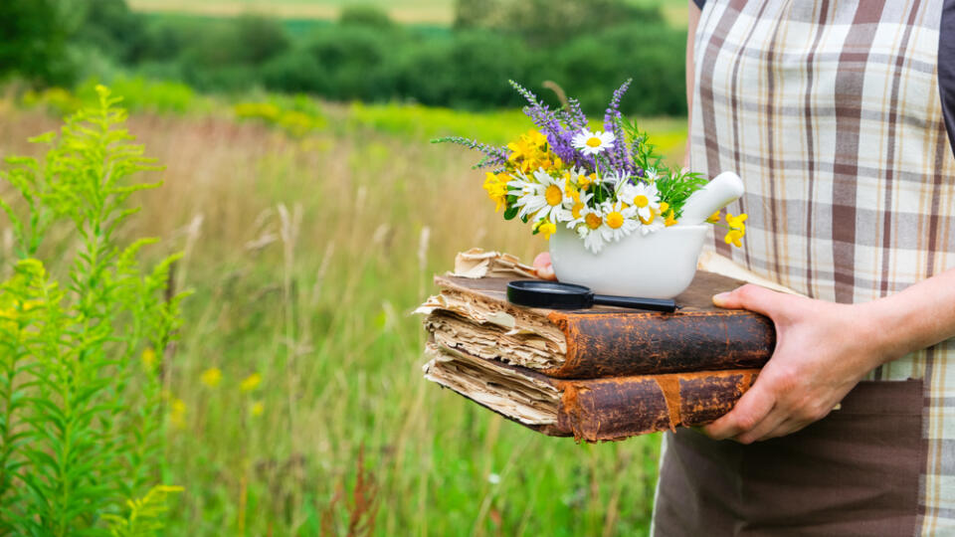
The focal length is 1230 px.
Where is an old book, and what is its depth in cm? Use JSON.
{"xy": [597, 331], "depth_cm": 91.0}
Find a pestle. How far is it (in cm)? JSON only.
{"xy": [711, 198], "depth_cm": 98.4}
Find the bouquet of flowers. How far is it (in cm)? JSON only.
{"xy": [587, 176], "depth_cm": 96.8}
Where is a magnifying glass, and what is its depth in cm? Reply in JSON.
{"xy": [573, 297], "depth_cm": 92.9}
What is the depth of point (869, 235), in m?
1.05
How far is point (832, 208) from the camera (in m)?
1.07
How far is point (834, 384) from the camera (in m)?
0.98
